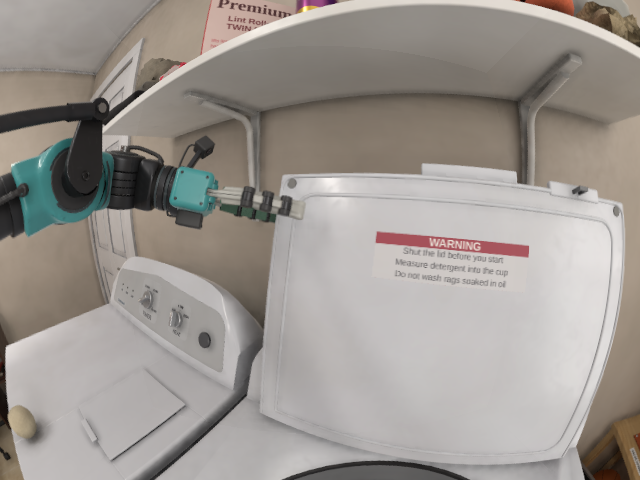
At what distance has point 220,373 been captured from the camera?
456 mm

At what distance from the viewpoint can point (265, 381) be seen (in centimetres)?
36.5

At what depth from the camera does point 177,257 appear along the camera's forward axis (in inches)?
33.08

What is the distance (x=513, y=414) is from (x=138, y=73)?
5.625ft

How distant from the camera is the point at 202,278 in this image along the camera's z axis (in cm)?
55.7

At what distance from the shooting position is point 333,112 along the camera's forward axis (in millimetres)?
497

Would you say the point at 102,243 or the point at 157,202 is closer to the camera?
the point at 157,202

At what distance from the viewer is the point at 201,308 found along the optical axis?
20.47 inches

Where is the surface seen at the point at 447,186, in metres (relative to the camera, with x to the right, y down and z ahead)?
(0.165, -0.069, 0.286)

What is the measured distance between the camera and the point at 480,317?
0.254m

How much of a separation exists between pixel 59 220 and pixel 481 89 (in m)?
0.644

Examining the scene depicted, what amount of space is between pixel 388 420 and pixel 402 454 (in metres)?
0.076

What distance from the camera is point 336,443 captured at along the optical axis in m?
0.318

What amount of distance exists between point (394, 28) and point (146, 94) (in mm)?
458

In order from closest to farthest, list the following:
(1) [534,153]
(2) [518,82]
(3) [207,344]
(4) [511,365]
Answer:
(4) [511,365] → (2) [518,82] → (1) [534,153] → (3) [207,344]

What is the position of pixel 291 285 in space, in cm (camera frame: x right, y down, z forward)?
(-4.2, 6.8, 36.1)

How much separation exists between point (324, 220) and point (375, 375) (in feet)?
0.757

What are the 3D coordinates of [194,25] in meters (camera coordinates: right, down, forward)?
(-0.484, -0.828, 0.608)

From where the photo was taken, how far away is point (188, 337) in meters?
0.513

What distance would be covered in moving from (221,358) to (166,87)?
0.555 m

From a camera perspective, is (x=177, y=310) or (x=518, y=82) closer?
(x=518, y=82)

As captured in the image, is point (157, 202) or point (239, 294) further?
point (239, 294)

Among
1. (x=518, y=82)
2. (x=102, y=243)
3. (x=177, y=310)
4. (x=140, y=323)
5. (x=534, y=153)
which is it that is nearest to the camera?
(x=518, y=82)
